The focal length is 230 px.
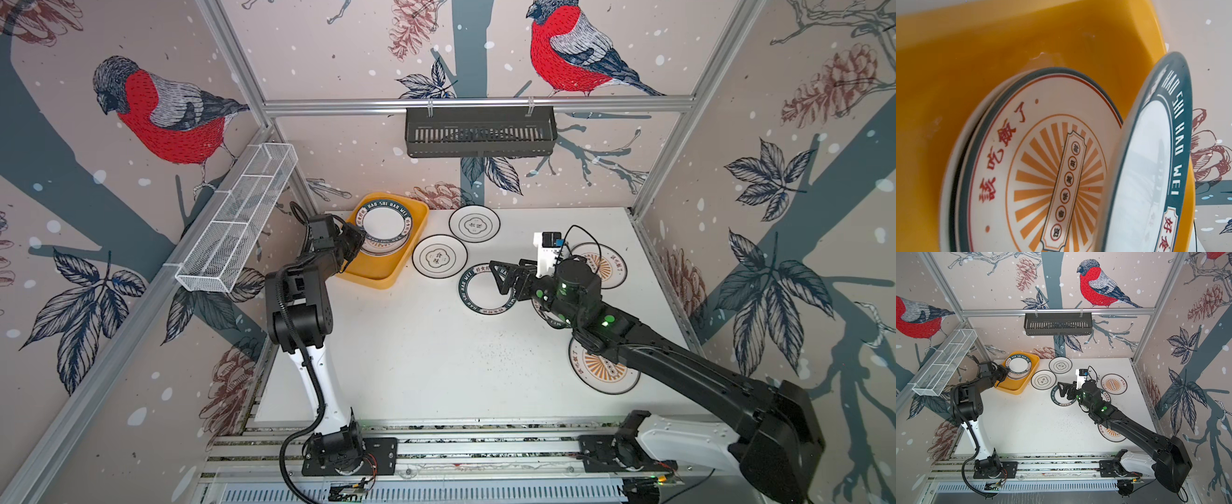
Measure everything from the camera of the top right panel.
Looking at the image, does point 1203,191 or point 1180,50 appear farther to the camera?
point 1203,191

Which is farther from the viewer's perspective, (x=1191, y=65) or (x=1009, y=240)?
(x=1191, y=65)

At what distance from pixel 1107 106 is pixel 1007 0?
0.488 ft

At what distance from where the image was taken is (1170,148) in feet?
0.581

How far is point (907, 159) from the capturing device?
12.5cm

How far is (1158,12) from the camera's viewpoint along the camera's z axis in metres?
0.214

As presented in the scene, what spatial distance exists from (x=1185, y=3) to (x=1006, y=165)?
197mm

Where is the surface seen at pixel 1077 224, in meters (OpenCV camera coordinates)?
(0.012, 0.075, 0.189)

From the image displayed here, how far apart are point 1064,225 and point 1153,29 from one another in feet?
0.584

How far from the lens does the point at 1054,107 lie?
17.8 centimetres

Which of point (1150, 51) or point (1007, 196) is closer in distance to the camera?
point (1007, 196)

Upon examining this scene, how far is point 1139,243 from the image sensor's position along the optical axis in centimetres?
16.4

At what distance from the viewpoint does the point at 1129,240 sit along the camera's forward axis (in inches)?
6.05

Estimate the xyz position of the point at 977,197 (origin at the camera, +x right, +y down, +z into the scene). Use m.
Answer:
(-0.044, 0.036, 0.129)

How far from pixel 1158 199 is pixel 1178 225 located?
0.151ft

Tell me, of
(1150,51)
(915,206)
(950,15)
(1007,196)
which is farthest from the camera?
(1150,51)

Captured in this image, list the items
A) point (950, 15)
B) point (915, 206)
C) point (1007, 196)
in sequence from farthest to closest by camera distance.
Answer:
point (1007, 196), point (915, 206), point (950, 15)

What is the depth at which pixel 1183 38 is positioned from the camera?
0.222 metres

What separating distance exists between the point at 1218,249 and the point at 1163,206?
556 mm

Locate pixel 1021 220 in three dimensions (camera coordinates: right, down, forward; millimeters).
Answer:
(-27, 57, 153)

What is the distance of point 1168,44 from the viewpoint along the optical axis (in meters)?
0.232

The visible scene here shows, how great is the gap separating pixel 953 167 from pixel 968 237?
1.31 inches

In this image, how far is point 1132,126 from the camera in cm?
9.9
